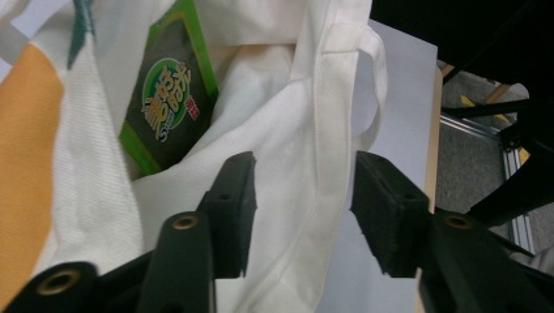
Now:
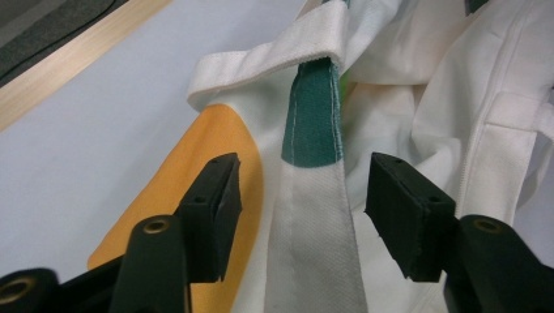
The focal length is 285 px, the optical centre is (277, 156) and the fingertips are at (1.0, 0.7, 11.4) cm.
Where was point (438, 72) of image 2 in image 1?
[303, 28]
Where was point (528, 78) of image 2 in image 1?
[351, 8]
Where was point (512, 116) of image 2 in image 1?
[341, 42]
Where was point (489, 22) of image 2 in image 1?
out of view
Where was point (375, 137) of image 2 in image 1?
[241, 87]
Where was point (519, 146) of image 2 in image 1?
[346, 66]
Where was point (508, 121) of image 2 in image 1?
[338, 47]
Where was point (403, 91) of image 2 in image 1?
[276, 50]
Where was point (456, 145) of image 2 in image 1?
[308, 80]
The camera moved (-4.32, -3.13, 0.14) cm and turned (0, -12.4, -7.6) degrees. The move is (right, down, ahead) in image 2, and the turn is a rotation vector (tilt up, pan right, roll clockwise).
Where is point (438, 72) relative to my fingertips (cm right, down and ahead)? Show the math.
Same point in image 1: (303, 28)
Lens distortion: small
With the camera's turn undone = (303, 28) rotated by (0, 12.4, 7.6) degrees = (385, 30)
Parallax in x = 385 - 438 = -53 px
Pixels from centre = 385 - 277 = 108 px
Depth = (focal length * move right - pixels from centre * move ahead) / parallax = (285 * (-4.32) - 108 * 0.14) / (-53) = (-1231.2 - 15.12) / (-53) = -1246.32 / (-53) = 23.5 cm
Right of the camera ≈ 13.4 cm
Down from the camera ≈ -7.1 cm
Offset = (right, down, depth) - fingertips = (13.4, -7.1, 23.5) - (1.0, 0.7, 11.4) = (12.4, -7.8, 12.1) cm
Would the fingertips close on that exact spot? no
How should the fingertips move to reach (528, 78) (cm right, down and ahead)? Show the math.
Same point in image 1: (351, 8)
Lens distortion: small
With the camera's turn undone = (351, 8) rotated by (0, 12.4, 7.6) degrees = (443, 11)
Parallax in x = 443 - 528 = -85 px
Pixels from centre = 443 - 277 = 166 px
Depth = (focal length * move right - pixels from centre * move ahead) / parallax = (285 * (-4.32) - 166 * 0.14) / (-85) = (-1231.2 - 23.24) / (-85) = -1254.44 / (-85) = 14.8 cm
Right of the camera ≈ 13.2 cm
Down from the camera ≈ -4.1 cm
Offset = (right, down, depth) - fingertips = (13.2, -4.1, 14.8) - (1.0, 0.7, 11.4) = (12.2, -4.8, 3.4) cm
Would the fingertips close on that exact spot? no
